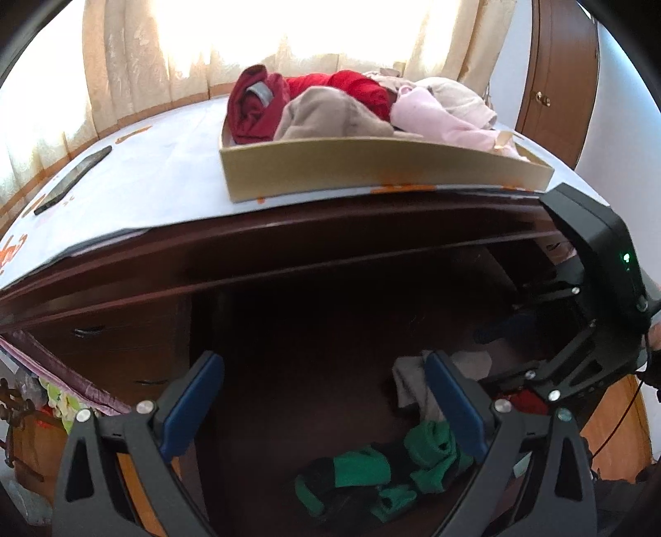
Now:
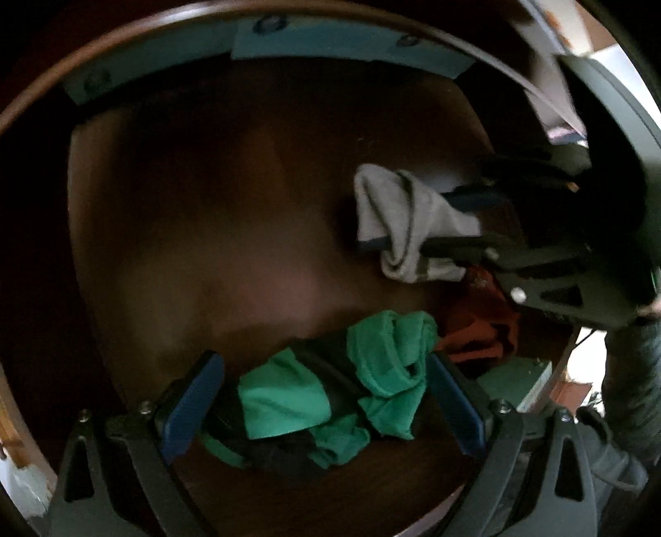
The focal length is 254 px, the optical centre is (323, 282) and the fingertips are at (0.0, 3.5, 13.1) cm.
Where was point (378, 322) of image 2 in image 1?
[424, 423]
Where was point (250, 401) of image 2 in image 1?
[339, 463]
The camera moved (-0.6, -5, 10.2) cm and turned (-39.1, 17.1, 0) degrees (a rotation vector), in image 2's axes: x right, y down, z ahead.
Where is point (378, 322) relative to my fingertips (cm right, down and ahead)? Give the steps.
In image 1: (424, 423)
Lens distortion: too large to triangulate
Depth by eye ≈ 13.2 cm
Right of the camera = (x − centre x) × depth / focal length = (378 − 323) × 13.2 / 254 = 2.9 cm
Down from the camera = (y − centre y) × depth / focal length = (322 − 282) × 13.2 / 254 = 2.1 cm
From the fingertips = (right, down, depth) − fingertips = (2.9, 2.1, 13.2) − (0.0, 3.5, 13.1) = (2.9, -1.4, 0.1) cm
Would the fingertips close on that exact spot? maybe
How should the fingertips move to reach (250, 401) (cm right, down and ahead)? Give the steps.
In image 1: (339, 463)
Lens distortion: too large to triangulate
Depth by eye ≈ 11.3 cm
Right of the camera ≈ -3.7 cm
Down from the camera ≈ 5.9 cm
From the fingertips = (right, down, depth) − fingertips = (-3.7, 5.9, 11.3) − (0.0, 3.5, 13.1) = (-3.7, 2.4, -1.8) cm
Would the fingertips close on that exact spot? no
